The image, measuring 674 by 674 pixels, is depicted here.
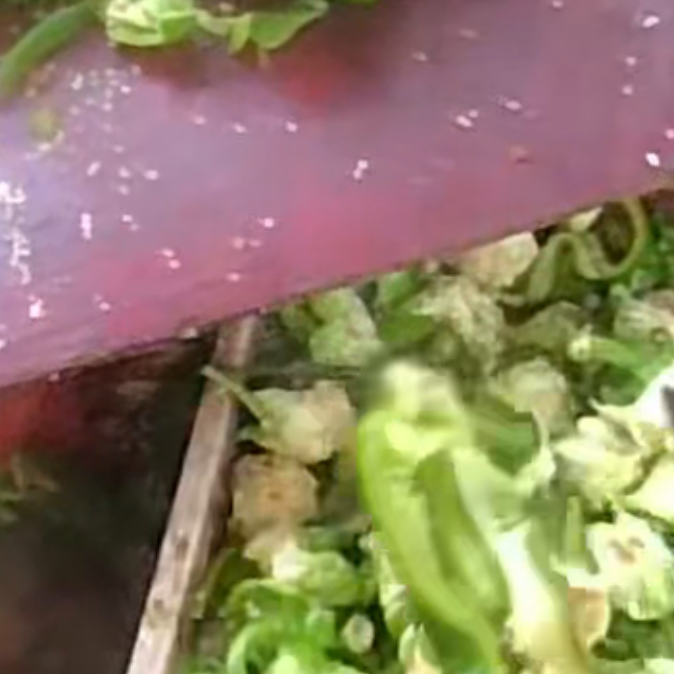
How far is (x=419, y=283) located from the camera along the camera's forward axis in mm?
726

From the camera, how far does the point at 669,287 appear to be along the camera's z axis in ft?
2.55

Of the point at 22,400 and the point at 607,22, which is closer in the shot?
the point at 607,22

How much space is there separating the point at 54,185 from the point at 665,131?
0.30 m

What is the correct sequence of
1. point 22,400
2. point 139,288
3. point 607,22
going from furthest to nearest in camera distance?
point 22,400, point 607,22, point 139,288

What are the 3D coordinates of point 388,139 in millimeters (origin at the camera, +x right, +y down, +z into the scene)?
(26, -98, 663)

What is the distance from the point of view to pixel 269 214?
64.1cm

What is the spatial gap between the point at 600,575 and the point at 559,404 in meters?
0.09

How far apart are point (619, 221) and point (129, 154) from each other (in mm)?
272

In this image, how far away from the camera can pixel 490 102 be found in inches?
26.50

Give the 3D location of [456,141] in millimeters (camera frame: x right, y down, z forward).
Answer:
(59, -97, 661)

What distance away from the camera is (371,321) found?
712 millimetres

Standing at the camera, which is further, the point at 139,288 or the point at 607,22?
the point at 607,22

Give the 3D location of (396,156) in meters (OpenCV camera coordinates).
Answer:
(0.029, -0.089, 0.658)

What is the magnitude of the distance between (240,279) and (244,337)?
75 mm

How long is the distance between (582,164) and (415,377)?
9.72 inches

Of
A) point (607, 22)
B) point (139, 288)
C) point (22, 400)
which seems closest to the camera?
point (139, 288)

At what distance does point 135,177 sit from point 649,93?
262mm

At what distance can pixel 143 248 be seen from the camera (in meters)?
0.63

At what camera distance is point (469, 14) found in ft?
2.29

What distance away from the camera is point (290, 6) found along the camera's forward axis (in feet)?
2.28

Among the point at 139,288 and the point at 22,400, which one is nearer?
the point at 139,288

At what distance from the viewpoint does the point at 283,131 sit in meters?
0.67
